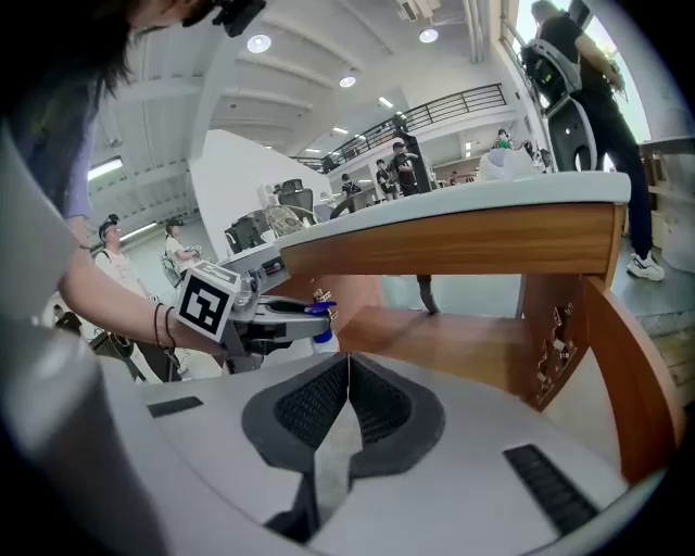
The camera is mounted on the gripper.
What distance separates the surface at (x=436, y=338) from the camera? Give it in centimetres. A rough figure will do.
approx. 39 centimetres
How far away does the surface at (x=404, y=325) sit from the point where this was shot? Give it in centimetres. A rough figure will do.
approx. 49 centimetres
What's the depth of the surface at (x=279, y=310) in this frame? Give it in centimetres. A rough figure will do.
approx. 24 centimetres
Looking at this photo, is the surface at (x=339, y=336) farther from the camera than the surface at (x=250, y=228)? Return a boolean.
false
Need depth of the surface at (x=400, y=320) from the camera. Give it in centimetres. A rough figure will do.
approx. 51 centimetres
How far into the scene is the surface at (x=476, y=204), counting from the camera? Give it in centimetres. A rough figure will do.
approx. 13 centimetres
